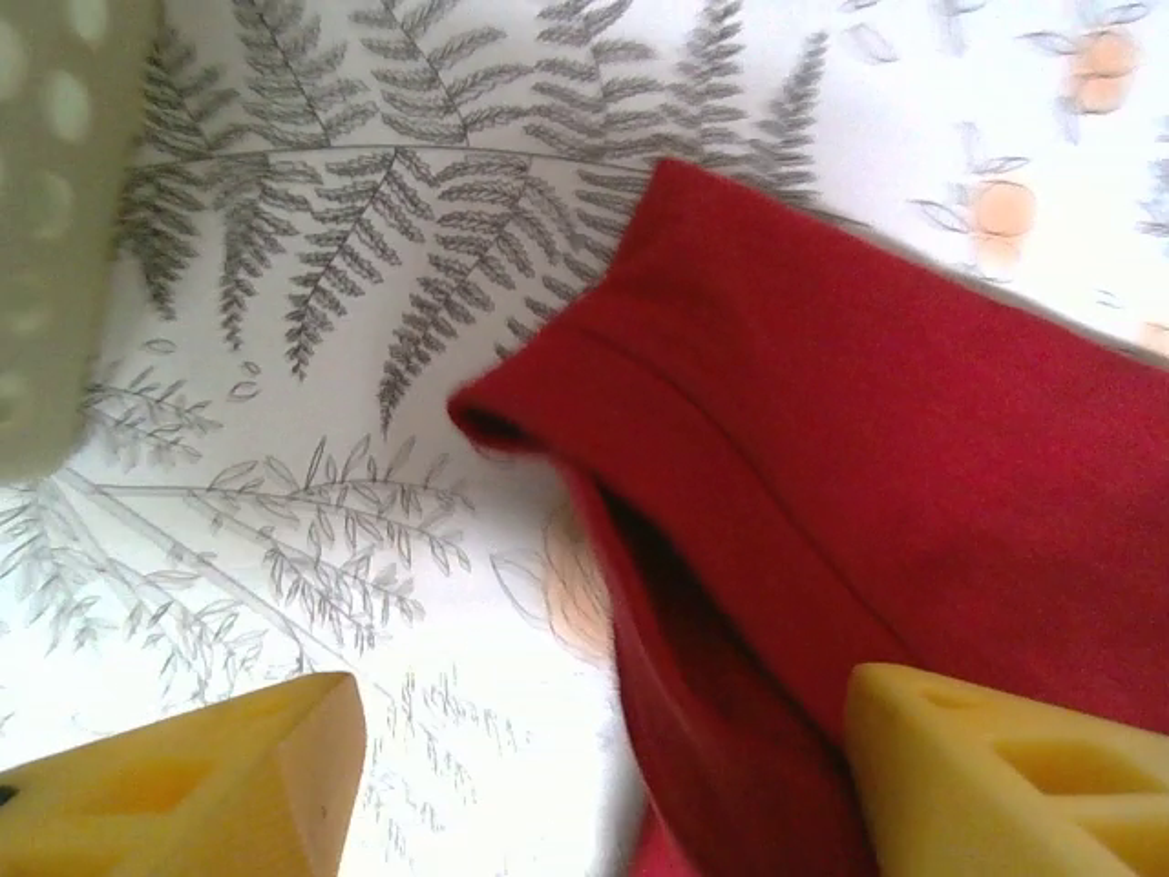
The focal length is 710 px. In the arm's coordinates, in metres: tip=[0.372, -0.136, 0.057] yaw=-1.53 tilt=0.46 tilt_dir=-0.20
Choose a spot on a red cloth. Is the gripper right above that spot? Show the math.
Red cloth: at (837, 461)
Where the gripper would land: (576, 617)
Offset right in the picture ≈ 0.044 m
Offset up in the picture ≈ 0.029 m
Picture right, in the arm's axes = (cos(yaw), sin(yaw)) = (cos(-1.53), sin(-1.53)) = (0.041, -0.999)
Picture up, in the arm's axes = (-sin(yaw), cos(yaw)) = (0.999, 0.041)
Move = offset right × picture right + offset up × picture up = 0.044 × (0.041, -0.999) + 0.029 × (0.999, 0.041) = (0.031, -0.043) m
Target = tip + move = (0.372, -0.136) + (0.031, -0.043) = (0.403, -0.179) m
Distance to move = √(0.031² + (-0.043)²) = 0.053 m
Lined up (within 0.02 m)? 0.053 ≥ 0.02, so no
